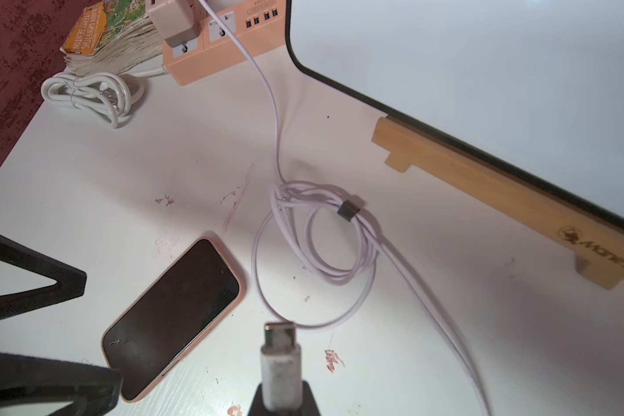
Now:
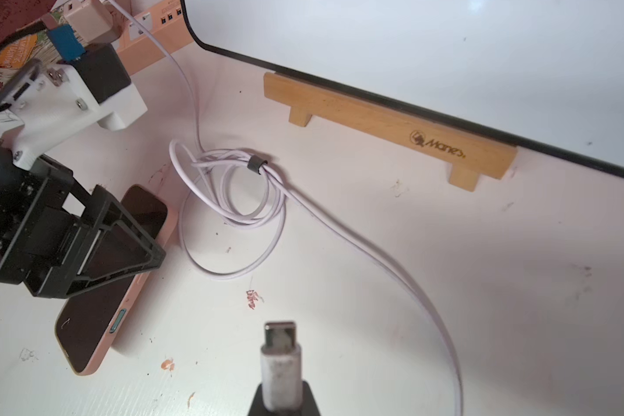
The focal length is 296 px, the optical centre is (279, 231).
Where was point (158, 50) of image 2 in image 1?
[241, 54]
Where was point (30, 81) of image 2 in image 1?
moved
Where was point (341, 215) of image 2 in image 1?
[441, 285]
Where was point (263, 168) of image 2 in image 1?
[356, 217]
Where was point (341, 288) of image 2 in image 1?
[435, 370]
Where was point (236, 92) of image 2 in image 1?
[324, 117]
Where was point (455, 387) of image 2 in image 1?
out of view
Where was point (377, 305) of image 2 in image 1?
[477, 399]
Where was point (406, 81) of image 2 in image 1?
[568, 166]
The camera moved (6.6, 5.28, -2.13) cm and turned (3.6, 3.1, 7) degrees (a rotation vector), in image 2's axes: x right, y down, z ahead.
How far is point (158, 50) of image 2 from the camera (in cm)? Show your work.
Same point in image 1: (241, 54)
Lens distortion: small, but non-square pixels can throw off triangulation
Estimated depth ≈ 38.4 cm
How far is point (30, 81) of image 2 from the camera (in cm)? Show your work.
Same point in image 1: it moved, so can't triangulate
Estimated depth ≈ 17.9 cm
